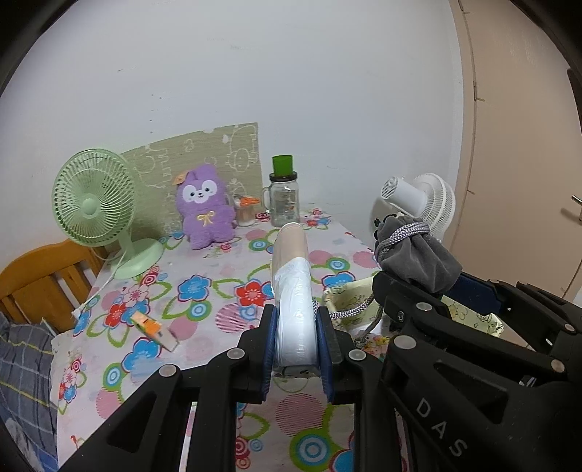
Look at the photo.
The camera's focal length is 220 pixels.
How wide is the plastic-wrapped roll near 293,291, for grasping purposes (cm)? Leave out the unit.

2.0

